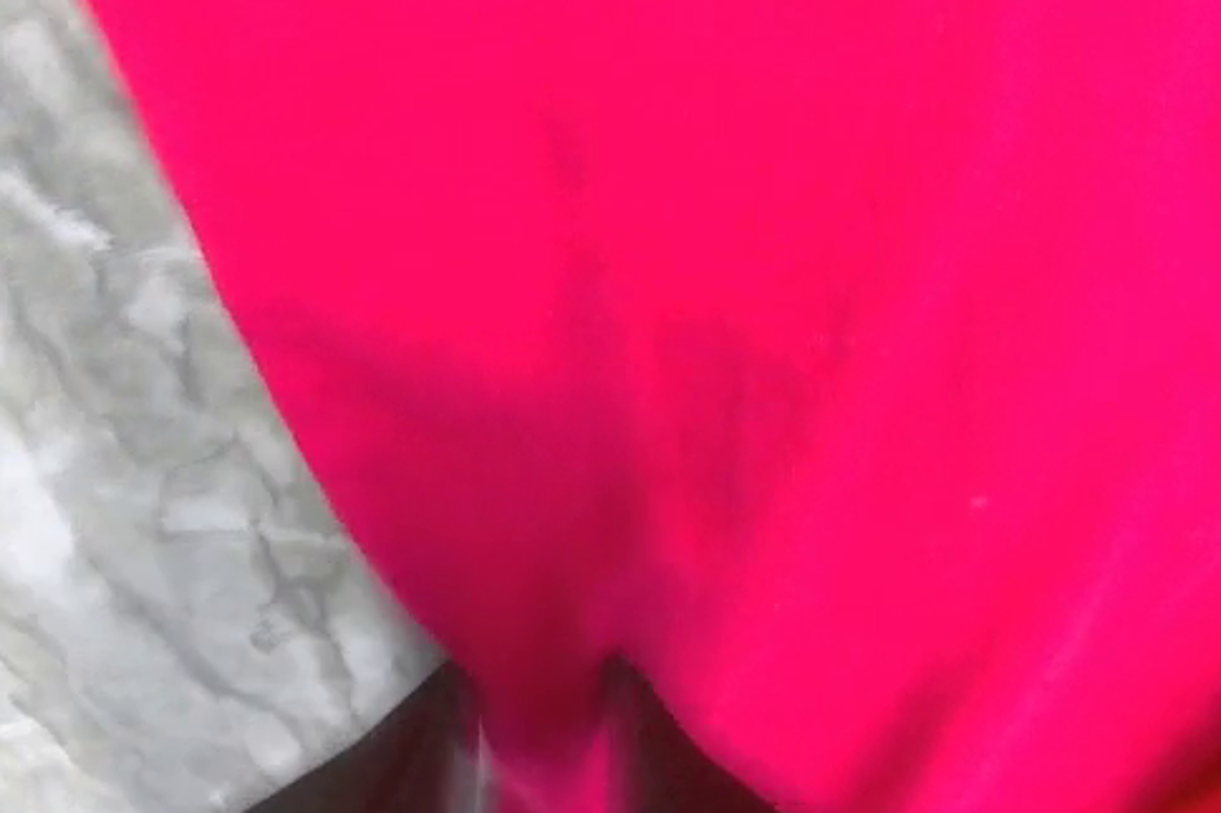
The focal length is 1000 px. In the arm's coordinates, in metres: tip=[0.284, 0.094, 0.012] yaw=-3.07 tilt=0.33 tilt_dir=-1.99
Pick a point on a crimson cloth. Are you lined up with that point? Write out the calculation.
Crimson cloth: pixel (831, 342)
Where the gripper would land: (537, 681)
Error right in the picture: about 0.038 m
Error up in the picture: about 0.051 m
Picture right, in the arm's axes = (cos(yaw), sin(yaw)) = (cos(-3.07), sin(-3.07)) = (-0.997, -0.072)
Picture up, in the arm's axes = (-sin(yaw), cos(yaw)) = (0.072, -0.997)
Move = error right * picture right + error up * picture up = 0.038 * (-0.997, -0.072) + 0.051 * (0.072, -0.997) = (-0.034, -0.054) m
New position = tip + move = (0.284, 0.094) + (-0.034, -0.054) = (0.250, 0.040) m
Length of the move = sqrt((-0.034)^2 + (-0.054)^2) = 0.064 m
Lined up (within 0.02 m)? 0.064 >= 0.02, so no
